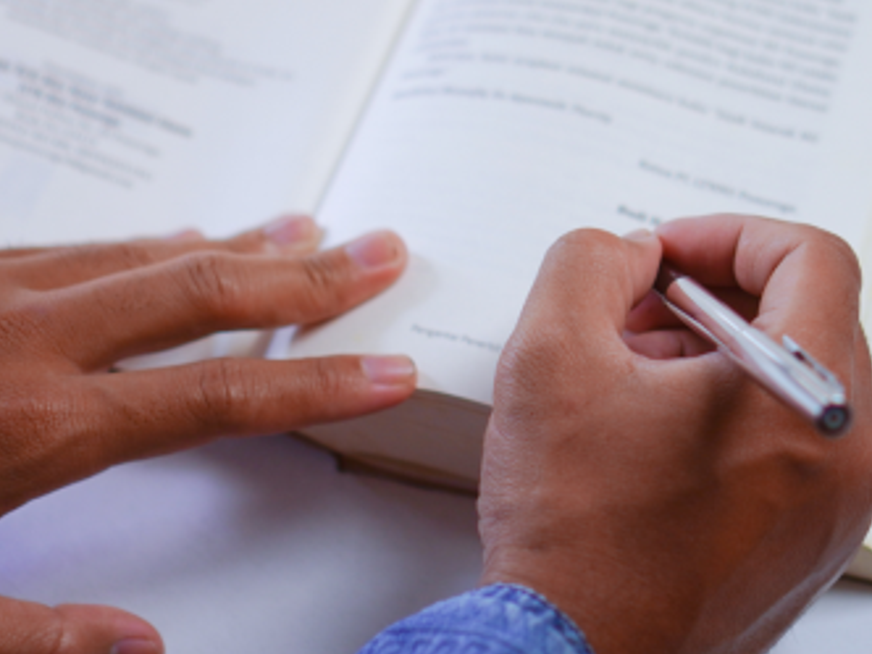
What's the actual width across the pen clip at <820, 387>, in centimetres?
0.5 centimetres.
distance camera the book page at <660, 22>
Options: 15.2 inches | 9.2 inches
15.2 inches
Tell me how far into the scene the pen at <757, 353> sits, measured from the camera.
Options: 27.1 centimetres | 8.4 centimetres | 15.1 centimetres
27.1 centimetres
